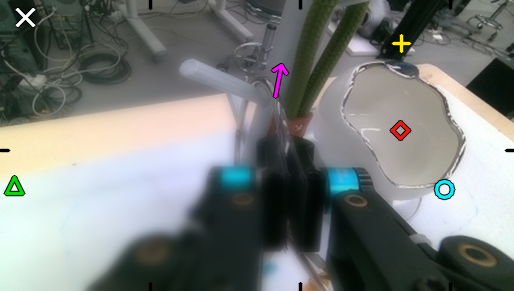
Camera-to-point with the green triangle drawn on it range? 8.2 inches
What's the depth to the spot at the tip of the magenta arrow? 4.5 inches
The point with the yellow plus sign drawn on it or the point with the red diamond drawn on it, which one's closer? The point with the red diamond drawn on it
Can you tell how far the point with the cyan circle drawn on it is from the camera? 12.4 inches
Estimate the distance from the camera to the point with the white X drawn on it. 41.2 inches
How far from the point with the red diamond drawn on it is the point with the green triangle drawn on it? 14.1 inches
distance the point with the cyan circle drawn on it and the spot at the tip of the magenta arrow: 12.1 inches
